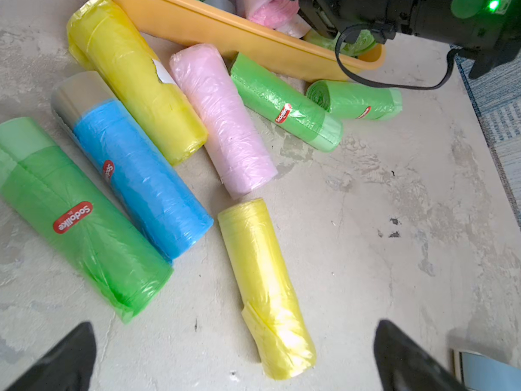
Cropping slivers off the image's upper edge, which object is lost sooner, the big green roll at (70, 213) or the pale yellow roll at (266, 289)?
The big green roll.

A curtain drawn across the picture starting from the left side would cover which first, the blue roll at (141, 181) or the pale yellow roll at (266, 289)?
The blue roll.

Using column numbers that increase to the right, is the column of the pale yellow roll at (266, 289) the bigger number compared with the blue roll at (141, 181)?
Yes.

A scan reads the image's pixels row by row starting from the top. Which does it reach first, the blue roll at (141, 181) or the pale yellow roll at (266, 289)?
The blue roll.

